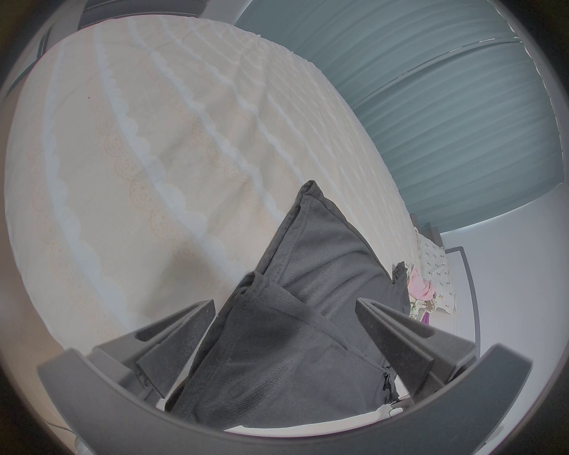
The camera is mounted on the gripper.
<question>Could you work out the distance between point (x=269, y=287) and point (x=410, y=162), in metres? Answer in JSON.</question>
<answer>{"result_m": 1.738}</answer>
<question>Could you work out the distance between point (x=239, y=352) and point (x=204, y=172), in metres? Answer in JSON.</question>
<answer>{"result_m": 0.152}</answer>
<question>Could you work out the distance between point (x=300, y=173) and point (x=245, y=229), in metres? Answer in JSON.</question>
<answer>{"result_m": 0.128}</answer>
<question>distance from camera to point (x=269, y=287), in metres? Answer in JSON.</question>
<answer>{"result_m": 0.125}</answer>
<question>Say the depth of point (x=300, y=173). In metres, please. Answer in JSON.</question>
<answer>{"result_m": 0.216}</answer>
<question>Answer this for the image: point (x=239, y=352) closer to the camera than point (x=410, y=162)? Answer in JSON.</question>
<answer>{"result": true}</answer>
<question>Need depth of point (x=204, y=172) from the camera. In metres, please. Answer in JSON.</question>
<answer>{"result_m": 0.124}</answer>
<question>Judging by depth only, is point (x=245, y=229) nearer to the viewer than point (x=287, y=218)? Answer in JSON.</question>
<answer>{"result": true}</answer>
